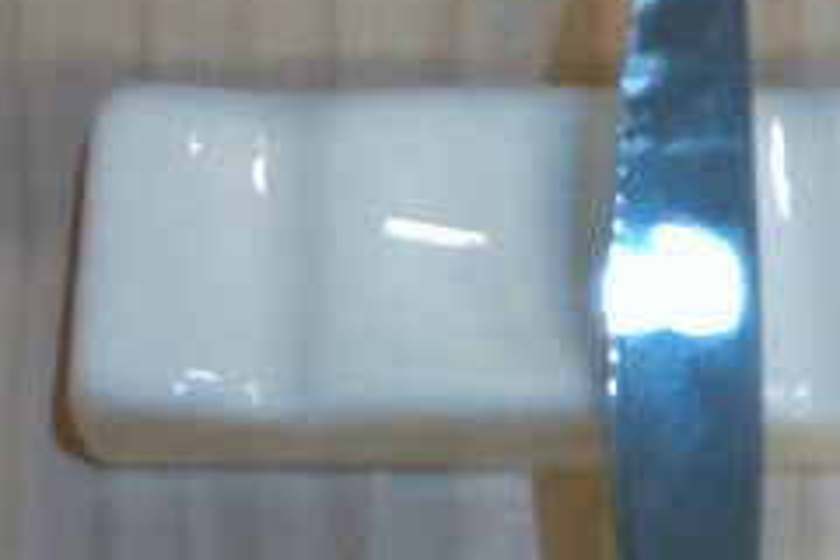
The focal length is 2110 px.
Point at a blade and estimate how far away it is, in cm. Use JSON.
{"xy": [680, 285], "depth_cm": 23.5}
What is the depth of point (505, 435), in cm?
24.1
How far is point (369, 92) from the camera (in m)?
0.25
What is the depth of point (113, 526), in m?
0.25
